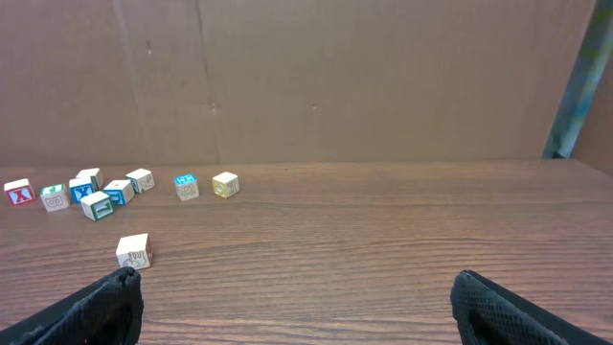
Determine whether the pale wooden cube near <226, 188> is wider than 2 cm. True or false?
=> True
